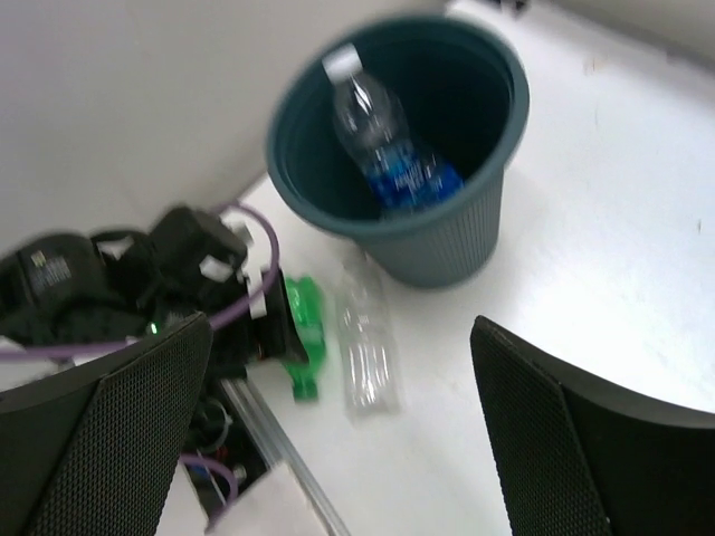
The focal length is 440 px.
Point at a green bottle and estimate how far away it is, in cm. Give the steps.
Pixel: (304, 293)
Opposite edges: (304, 400), (306, 277)
Size in pixels = sqrt((306 - 304)^2 + (400 - 277)^2) = 123 px
Real size: about 15.7 cm
Depth = focal length * real size / size in pixels = 440 * 15.7 / 123 = 56.2 cm
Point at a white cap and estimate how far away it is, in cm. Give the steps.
Pixel: (341, 64)
Opposite edges: (327, 72), (358, 55)
Size in pixels = sqrt((358 - 327)^2 + (72 - 55)^2) = 35 px
Real size: about 3.2 cm
Depth = focal length * real size / size in pixels = 440 * 3.2 / 35 = 40.2 cm
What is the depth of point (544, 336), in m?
0.499
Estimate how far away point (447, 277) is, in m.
0.524
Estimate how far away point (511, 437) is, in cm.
11.1
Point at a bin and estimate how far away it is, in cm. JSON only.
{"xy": [458, 80], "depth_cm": 43.1}
